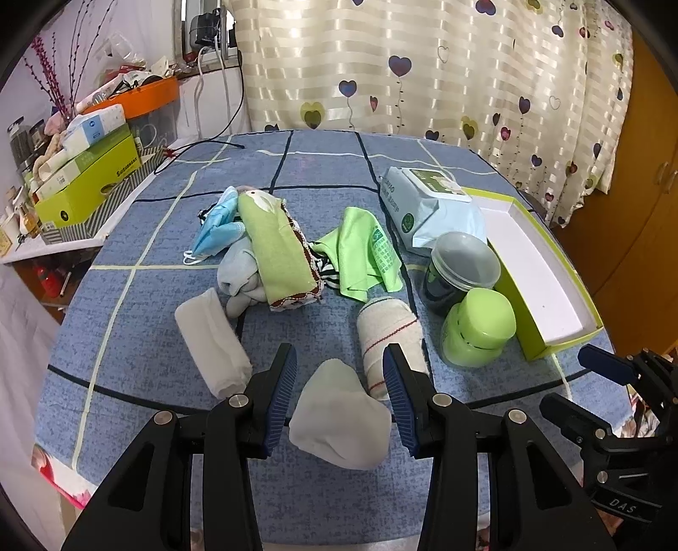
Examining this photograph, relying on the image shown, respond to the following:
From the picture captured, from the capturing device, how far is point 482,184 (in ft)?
1.493

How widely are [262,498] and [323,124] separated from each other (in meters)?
0.710

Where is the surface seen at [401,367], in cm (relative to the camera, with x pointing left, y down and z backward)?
(-2.6, 3.3, -9.8)

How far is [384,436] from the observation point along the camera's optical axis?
0.130 metres

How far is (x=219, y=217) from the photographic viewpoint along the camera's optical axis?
20.3 centimetres

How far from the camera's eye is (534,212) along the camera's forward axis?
0.389 meters

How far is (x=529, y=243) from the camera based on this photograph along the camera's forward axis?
13.45 inches

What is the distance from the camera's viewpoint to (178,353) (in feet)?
0.651

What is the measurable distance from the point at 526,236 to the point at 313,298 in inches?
14.95

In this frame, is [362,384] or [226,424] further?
[362,384]

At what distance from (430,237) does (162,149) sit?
2.085 ft

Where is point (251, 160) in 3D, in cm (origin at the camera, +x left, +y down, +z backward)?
(16.5, -24.1, -44.5)

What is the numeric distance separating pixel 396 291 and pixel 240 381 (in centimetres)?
16.9

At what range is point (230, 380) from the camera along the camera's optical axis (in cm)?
16.9

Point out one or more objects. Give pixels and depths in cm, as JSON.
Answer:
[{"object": "blue face mask", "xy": [216, 229], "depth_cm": 20.2}, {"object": "crumpled white sock", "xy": [341, 419], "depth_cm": 13.2}, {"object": "dark round tub", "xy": [459, 271], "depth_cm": 20.7}]

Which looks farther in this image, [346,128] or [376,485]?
[346,128]

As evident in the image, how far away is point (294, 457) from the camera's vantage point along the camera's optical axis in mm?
154

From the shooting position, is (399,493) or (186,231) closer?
(399,493)
